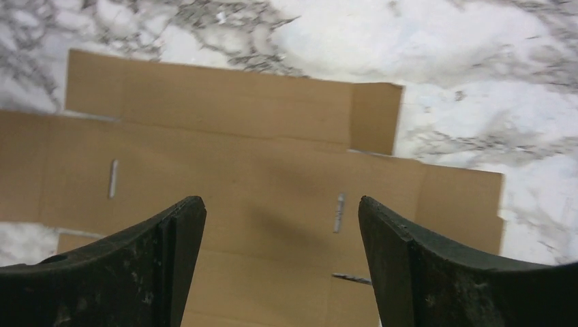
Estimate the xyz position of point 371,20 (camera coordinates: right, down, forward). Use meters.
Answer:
(0.059, -0.106, 0.215)

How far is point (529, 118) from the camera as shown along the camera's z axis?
20.9 cm

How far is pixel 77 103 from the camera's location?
230mm

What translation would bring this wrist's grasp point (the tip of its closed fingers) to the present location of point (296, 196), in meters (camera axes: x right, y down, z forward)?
(0.010, 0.004, 0.071)

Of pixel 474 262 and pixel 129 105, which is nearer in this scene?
pixel 474 262

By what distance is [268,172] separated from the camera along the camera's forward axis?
0.726ft

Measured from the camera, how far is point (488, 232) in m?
0.212

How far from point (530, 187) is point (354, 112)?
0.137 metres

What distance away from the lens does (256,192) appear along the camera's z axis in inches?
8.74

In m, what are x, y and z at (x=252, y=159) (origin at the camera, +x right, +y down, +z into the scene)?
(-0.029, -0.004, 0.222)

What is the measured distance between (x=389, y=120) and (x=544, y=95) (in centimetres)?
11.0

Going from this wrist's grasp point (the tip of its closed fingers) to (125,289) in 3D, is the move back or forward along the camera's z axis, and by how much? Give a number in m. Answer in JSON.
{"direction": "back", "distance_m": 0.070}

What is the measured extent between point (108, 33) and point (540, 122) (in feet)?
1.082

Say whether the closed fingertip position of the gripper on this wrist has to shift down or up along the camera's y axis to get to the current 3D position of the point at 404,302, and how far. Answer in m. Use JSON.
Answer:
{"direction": "down", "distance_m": 0.023}

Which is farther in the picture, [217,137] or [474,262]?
[217,137]

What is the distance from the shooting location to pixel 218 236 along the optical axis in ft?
0.735

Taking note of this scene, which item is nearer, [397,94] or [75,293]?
[75,293]

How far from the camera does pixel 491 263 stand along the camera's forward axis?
0.213 feet

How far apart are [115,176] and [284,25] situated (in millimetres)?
173

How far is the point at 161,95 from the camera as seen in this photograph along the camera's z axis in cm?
22.6

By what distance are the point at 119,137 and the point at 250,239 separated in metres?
0.129

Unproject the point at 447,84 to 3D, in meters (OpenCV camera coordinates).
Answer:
(0.113, -0.058, 0.212)

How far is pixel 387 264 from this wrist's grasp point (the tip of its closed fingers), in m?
0.062

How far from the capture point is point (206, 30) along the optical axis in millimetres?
223

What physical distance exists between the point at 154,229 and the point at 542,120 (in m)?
0.256
